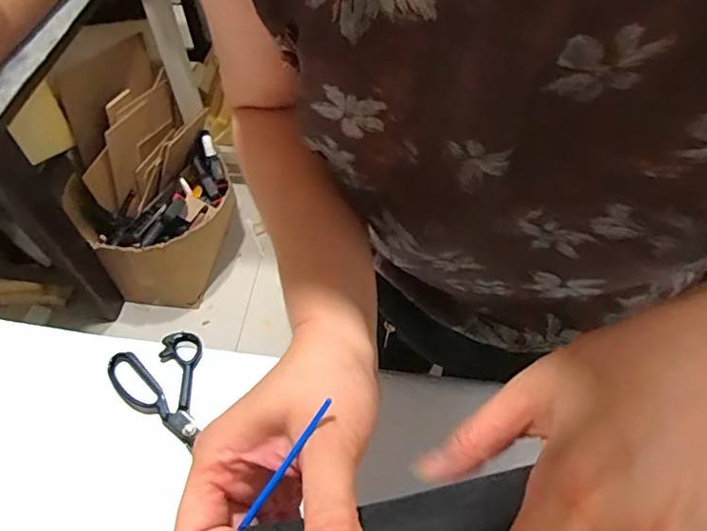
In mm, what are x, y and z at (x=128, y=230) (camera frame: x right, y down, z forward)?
(-566, -87, 1324)

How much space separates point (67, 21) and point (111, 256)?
58.0 centimetres

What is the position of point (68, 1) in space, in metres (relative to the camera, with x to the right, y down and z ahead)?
(-0.567, -0.524, 1.041)

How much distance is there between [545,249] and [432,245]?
5.9cm

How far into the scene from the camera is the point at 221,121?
1.565 m

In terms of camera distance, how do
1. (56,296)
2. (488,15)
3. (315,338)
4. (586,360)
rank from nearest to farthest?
(488,15)
(586,360)
(315,338)
(56,296)

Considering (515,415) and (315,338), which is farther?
(315,338)

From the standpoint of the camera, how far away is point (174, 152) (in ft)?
4.586

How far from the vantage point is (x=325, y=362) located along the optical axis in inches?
9.64

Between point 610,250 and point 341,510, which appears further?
point 610,250

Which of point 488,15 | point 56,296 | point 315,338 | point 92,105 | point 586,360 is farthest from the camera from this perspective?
point 56,296

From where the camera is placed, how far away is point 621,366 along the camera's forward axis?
0.210 meters

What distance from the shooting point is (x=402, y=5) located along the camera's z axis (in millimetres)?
209

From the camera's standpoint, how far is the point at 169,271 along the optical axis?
4.806ft

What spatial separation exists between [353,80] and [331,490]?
6.70 inches

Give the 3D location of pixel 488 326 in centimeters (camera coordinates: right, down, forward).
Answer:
(10.6, 4.8, 43.8)

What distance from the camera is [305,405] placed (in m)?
0.229

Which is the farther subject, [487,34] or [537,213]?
[537,213]

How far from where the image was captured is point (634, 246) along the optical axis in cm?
26.6

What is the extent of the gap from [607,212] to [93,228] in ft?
4.287

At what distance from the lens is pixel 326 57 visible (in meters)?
0.233

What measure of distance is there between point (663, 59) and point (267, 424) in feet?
0.664

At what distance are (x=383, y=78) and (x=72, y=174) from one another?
4.148 ft
